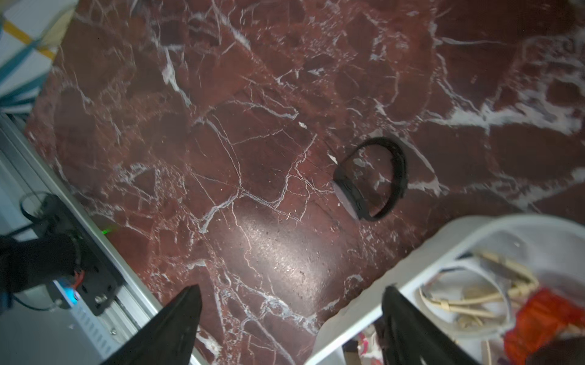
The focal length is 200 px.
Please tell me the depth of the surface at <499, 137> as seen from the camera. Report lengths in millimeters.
Maybe 186 millimeters.
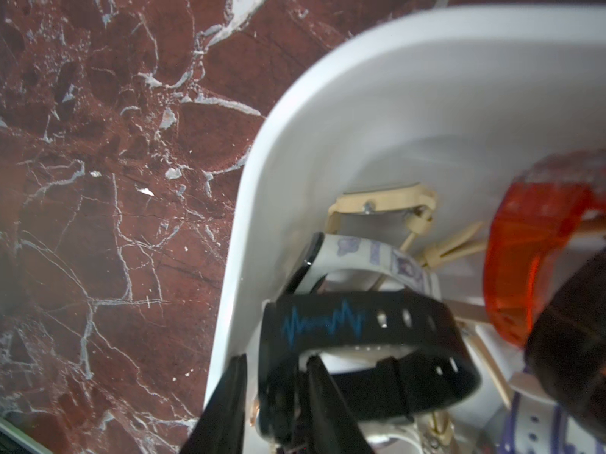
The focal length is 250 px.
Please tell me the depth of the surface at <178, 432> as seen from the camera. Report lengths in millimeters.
Maybe 201 millimeters.
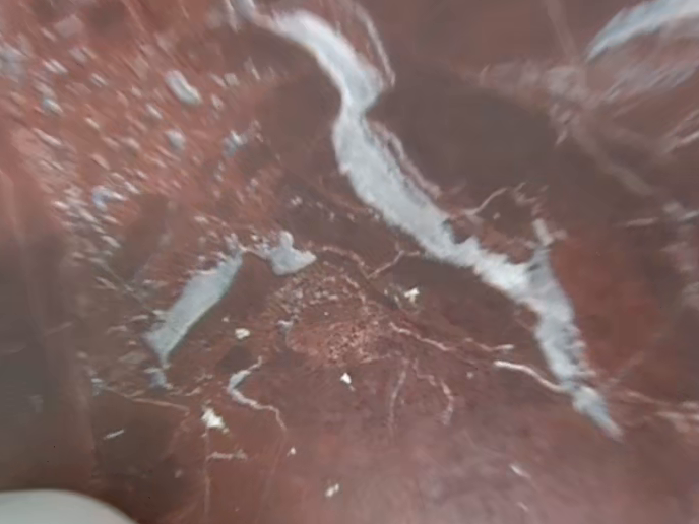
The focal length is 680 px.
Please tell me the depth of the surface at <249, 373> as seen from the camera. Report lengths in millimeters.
Maybe 166 millimeters.
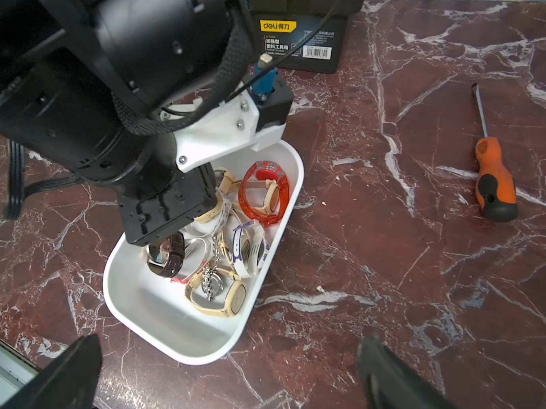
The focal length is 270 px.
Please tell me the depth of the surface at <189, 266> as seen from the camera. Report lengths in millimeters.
Maybe 315 millimeters.
